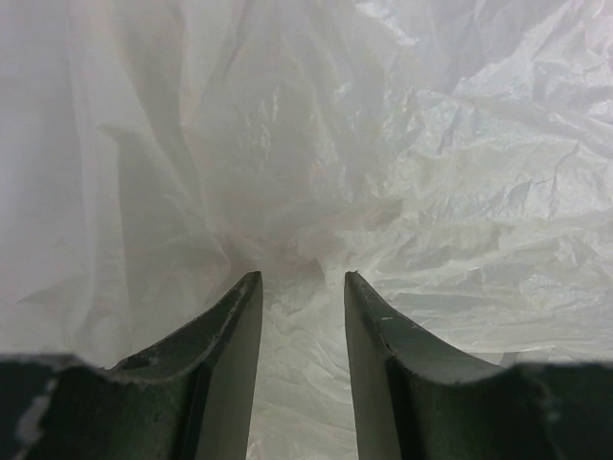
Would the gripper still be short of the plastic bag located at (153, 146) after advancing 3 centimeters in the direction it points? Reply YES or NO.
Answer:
YES
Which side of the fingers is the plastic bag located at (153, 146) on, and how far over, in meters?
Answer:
It comes to 0.059 meters to the left.
